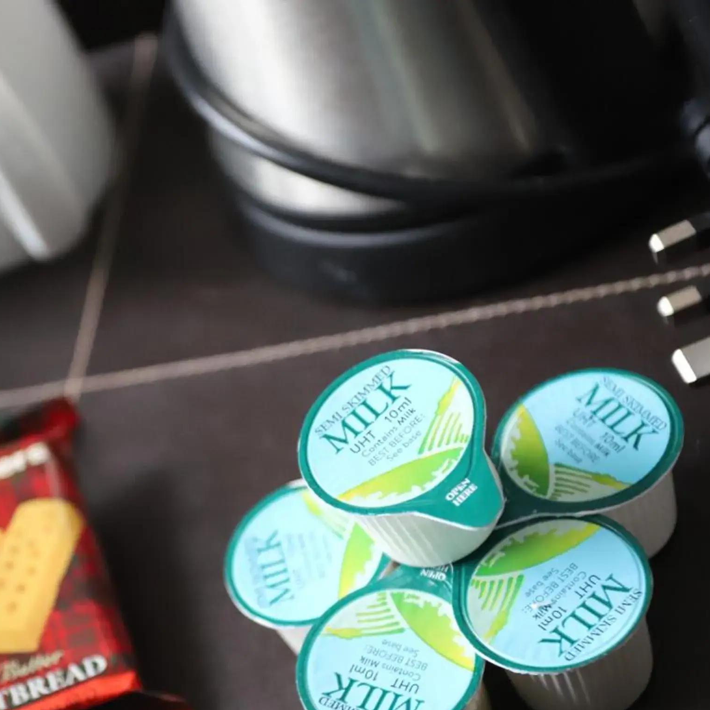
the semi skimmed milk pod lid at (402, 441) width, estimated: 3.7 centimetres
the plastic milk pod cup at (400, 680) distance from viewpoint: 36.4 centimetres
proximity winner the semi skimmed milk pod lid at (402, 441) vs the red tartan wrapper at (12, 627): the semi skimmed milk pod lid
